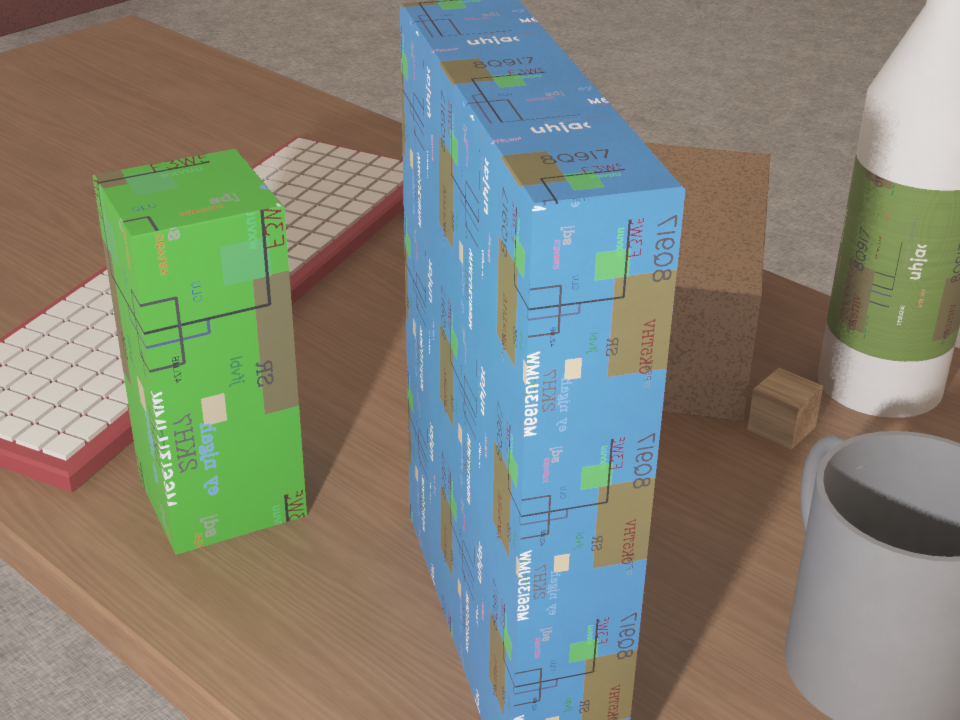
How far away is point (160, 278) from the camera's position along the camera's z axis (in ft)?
2.059

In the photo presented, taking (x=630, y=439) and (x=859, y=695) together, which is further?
(x=859, y=695)

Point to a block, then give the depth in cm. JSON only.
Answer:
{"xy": [784, 408], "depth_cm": 78.6}

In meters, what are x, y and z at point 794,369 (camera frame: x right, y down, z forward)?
(0.197, 0.006, 0.865)

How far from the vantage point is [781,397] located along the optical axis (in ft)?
2.586

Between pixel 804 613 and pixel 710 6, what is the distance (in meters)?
3.329

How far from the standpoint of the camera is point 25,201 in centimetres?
104.5

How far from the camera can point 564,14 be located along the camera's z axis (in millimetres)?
3671

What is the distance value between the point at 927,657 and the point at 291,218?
0.566m

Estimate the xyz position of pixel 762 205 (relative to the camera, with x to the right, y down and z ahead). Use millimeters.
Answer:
(176, -96, 861)

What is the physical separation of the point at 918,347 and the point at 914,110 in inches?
5.69

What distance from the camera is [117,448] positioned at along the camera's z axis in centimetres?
78.0

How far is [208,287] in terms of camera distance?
64.1cm

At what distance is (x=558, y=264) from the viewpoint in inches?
17.48

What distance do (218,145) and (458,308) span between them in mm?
634

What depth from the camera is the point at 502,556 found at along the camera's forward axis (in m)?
0.537

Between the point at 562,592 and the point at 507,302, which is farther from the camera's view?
the point at 562,592
